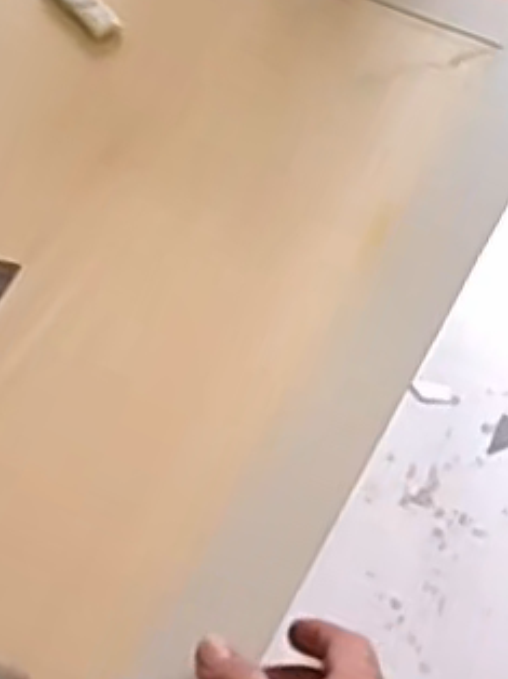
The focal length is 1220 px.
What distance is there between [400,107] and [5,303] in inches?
10.62

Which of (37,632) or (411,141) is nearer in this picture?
(37,632)

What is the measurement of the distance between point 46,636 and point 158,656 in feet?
0.18

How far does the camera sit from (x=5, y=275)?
27.49 inches

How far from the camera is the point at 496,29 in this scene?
0.79 metres

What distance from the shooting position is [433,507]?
4.765 feet

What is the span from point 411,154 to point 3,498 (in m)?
0.31

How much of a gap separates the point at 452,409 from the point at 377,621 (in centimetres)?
27.2

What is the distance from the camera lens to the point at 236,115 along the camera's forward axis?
752mm

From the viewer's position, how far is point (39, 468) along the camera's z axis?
2.070ft

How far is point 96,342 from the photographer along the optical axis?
663mm

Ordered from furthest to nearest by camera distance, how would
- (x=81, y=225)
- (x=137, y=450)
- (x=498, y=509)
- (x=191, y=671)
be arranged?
(x=498, y=509) > (x=81, y=225) > (x=137, y=450) > (x=191, y=671)

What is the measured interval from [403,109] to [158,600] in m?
0.34

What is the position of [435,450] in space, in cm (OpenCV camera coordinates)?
(21.7, 13.1, 147.9)

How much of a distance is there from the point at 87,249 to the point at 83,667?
0.744 feet

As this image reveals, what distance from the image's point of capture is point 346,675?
549 mm

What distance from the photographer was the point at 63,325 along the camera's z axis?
67.3 cm

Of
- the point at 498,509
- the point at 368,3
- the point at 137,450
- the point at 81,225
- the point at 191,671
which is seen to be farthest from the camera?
the point at 498,509

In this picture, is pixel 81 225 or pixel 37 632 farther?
pixel 81 225

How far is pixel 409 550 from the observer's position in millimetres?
1429

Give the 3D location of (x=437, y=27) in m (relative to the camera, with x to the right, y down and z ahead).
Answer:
(0.123, -0.208, 0.794)

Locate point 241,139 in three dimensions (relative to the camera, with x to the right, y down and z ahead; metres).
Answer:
(-0.008, -0.122, 0.741)

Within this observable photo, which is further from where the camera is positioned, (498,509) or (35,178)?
(498,509)
